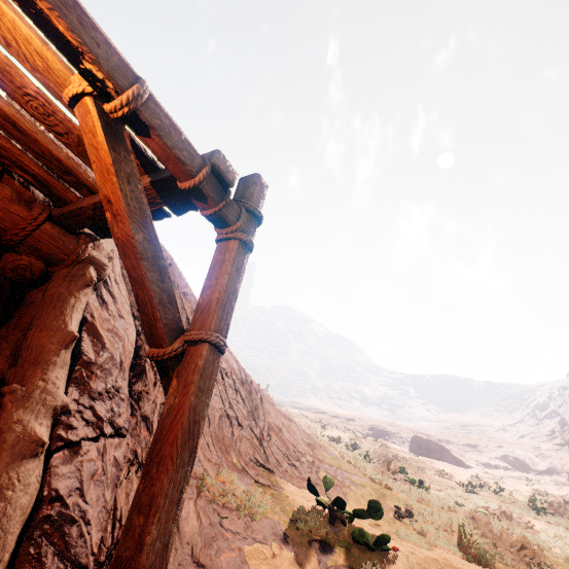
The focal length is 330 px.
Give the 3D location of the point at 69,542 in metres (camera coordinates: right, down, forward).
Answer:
(-1.65, 1.97, 2.64)

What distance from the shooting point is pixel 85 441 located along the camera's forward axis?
3.12m

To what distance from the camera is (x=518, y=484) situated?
37.1m

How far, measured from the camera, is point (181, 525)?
3.56 metres

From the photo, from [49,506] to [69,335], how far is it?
4.46ft

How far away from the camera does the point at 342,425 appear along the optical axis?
5108 centimetres

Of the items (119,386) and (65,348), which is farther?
(119,386)

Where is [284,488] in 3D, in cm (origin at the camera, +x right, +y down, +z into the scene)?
(0, 309, 520)

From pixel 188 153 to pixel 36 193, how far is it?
2595 millimetres

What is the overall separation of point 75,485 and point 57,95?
122 inches

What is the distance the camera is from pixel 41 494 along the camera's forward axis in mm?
2609

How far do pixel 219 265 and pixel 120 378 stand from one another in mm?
2365

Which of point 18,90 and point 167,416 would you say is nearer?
point 167,416

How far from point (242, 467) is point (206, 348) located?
3738 millimetres

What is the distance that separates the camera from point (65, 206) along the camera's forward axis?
358 cm

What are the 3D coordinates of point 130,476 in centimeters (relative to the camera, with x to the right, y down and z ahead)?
(-162, 201, 358)

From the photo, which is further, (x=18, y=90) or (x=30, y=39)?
(x=18, y=90)

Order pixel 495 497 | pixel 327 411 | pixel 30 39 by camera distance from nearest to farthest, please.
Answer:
pixel 30 39 < pixel 495 497 < pixel 327 411

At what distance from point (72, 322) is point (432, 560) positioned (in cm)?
505

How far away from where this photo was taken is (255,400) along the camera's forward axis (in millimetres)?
7088

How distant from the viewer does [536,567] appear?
5.49 m

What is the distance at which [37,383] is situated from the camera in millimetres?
2851

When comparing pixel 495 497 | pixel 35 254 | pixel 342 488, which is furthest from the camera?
pixel 495 497
